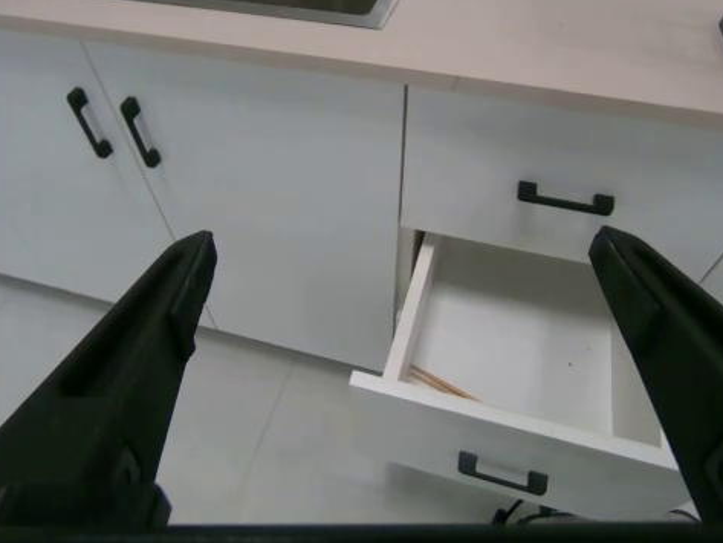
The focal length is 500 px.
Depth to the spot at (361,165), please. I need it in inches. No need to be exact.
around 24 in
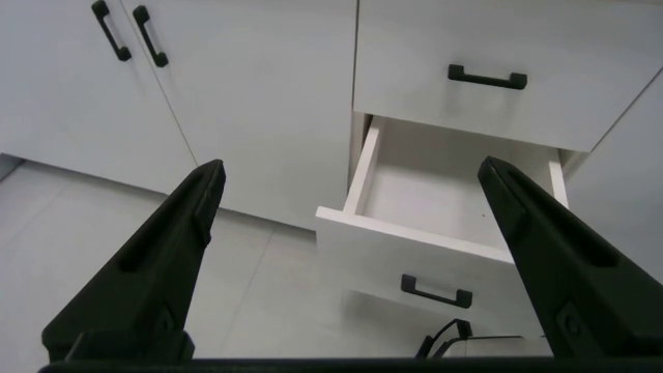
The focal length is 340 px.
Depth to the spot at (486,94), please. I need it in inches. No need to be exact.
around 20 in
